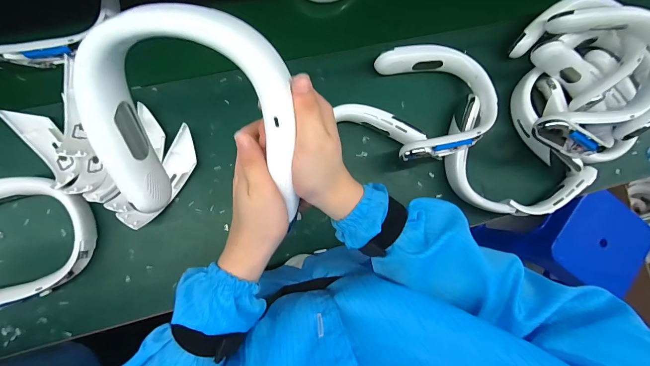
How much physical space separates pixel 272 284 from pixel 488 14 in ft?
3.244

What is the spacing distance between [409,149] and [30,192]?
0.591 meters

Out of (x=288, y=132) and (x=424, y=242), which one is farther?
(x=424, y=242)

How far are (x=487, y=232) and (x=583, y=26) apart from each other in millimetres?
849

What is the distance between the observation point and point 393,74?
0.603 meters

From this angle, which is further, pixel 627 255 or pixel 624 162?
pixel 627 255

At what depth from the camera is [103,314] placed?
52.3 cm

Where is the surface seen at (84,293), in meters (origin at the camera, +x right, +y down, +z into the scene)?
(-0.399, 0.183, 0.521)

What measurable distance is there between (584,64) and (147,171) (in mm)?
761

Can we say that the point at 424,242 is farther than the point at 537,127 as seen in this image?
No

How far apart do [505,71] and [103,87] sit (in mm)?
682

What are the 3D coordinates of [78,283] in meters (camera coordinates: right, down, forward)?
(-0.409, 0.167, 0.522)

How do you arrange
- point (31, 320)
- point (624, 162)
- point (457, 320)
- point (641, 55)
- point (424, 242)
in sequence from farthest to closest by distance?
point (624, 162), point (641, 55), point (31, 320), point (424, 242), point (457, 320)

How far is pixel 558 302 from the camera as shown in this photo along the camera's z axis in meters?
0.263

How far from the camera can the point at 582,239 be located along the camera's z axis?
99.0 cm

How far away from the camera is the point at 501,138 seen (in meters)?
0.646

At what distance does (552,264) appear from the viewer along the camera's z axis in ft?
3.351

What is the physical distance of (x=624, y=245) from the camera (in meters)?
1.009

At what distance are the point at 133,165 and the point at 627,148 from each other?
2.755 ft

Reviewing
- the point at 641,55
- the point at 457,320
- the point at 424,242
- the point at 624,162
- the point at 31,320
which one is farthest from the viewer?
the point at 624,162

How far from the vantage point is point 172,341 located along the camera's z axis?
0.263m

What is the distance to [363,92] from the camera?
2.032 ft

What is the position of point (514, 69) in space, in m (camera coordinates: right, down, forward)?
(0.385, -0.230, 0.637)
